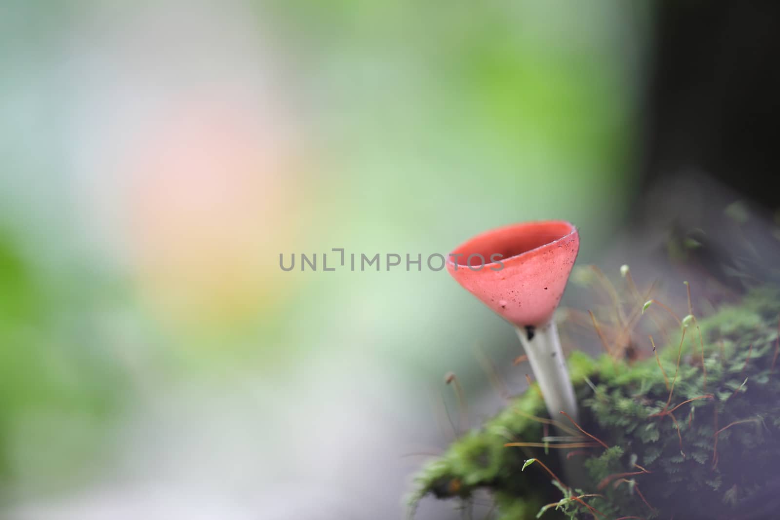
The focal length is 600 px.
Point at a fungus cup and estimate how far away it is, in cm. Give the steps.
Pixel: (526, 292)
Endpoints: (503, 227), (575, 418)
Span in the image = sqrt((575 - 503)**2 + (418 - 227)**2) = 204 px
Real span ~ 3.1 cm
Depth = focal length * real span / span in the image = 600 * 3.1 / 204 = 9.1 cm
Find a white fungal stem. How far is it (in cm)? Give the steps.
Pixel: (550, 369)
Endpoints: (535, 327), (565, 421)
Span in the image = sqrt((565 - 535)**2 + (421 - 327)**2) = 99 px
Real span ~ 1.6 cm
Depth = focal length * real span / span in the image = 600 * 1.6 / 99 = 9.7 cm
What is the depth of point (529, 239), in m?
0.101
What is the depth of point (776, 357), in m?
0.096
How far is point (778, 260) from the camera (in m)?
0.126
